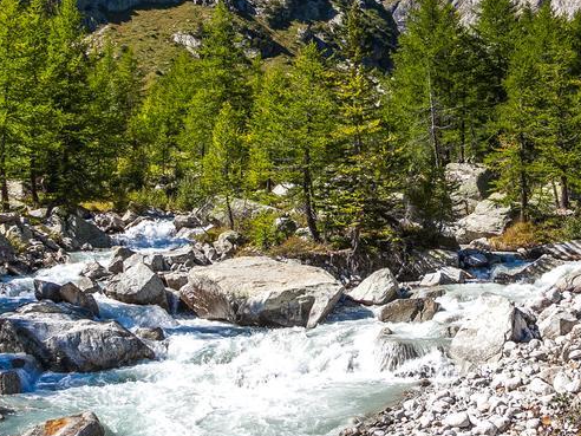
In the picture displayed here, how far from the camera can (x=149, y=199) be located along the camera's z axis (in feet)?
166

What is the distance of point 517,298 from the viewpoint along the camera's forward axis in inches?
871

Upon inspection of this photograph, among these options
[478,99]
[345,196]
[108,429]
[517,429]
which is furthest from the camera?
[478,99]

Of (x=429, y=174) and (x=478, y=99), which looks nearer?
(x=429, y=174)

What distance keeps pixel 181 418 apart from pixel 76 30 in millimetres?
41257

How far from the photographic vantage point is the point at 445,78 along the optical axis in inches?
1847

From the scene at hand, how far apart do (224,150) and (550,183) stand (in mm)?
22055

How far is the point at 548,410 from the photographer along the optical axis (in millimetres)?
11117

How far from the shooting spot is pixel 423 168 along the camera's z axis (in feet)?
101

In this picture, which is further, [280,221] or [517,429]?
[280,221]

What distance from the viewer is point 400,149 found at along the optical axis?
97.5ft

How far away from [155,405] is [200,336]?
16.8ft

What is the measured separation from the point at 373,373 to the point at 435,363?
1672 mm

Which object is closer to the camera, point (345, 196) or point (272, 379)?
point (272, 379)

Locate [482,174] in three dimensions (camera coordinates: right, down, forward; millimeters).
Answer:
(13759, -3190, 42464)

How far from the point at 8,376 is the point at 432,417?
10.1 metres

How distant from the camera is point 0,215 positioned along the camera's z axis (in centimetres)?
3108

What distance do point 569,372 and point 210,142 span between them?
35.6 m

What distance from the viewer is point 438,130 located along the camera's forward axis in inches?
1788

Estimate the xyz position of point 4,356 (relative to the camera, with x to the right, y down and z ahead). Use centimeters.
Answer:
(-760, 360, 1711)

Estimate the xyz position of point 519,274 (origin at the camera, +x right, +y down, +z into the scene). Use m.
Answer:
(10.29, 2.49, 27.01)

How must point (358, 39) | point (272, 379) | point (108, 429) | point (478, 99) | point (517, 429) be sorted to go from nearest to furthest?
point (517, 429)
point (108, 429)
point (272, 379)
point (358, 39)
point (478, 99)

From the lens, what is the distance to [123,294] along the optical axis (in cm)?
2290
